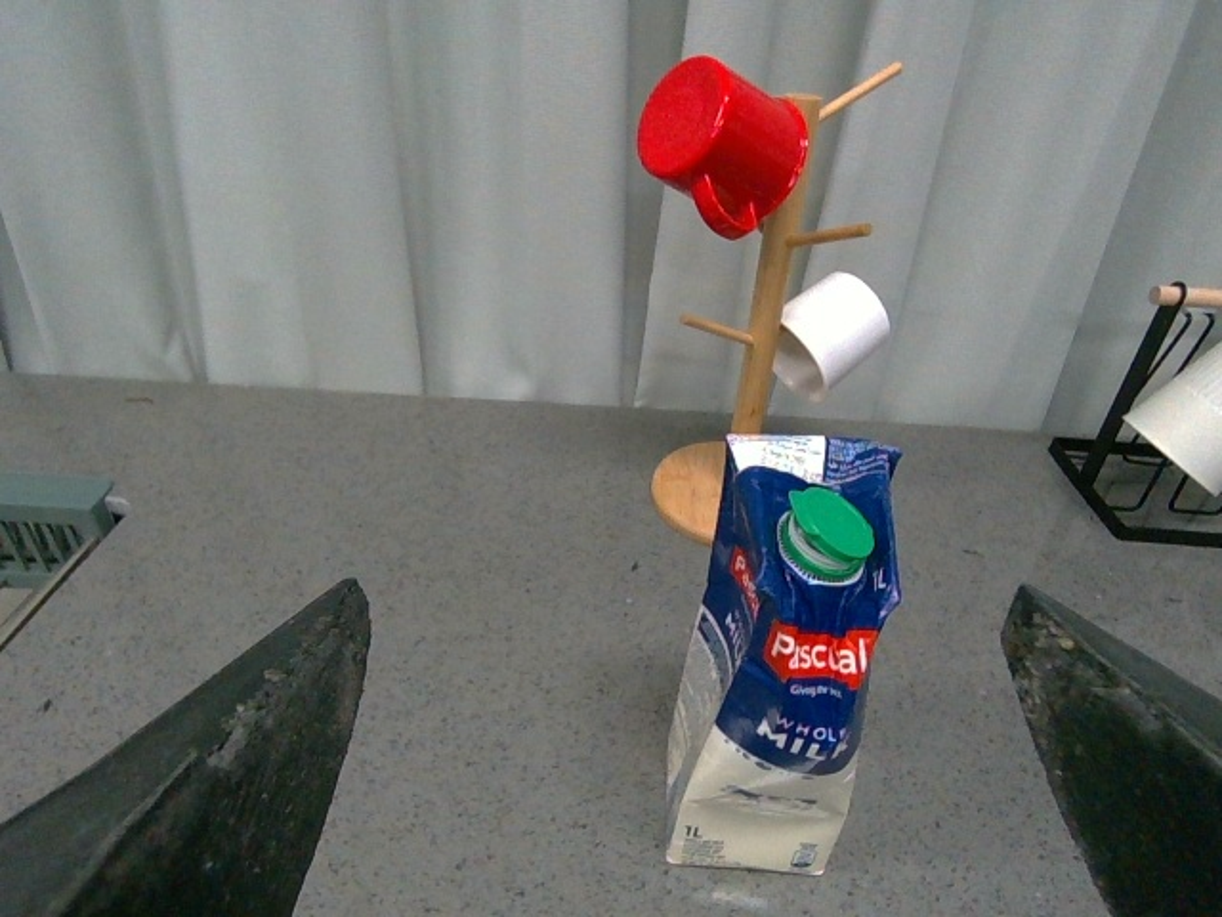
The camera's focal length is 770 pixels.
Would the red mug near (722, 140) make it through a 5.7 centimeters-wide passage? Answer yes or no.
No

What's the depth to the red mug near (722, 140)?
388 millimeters

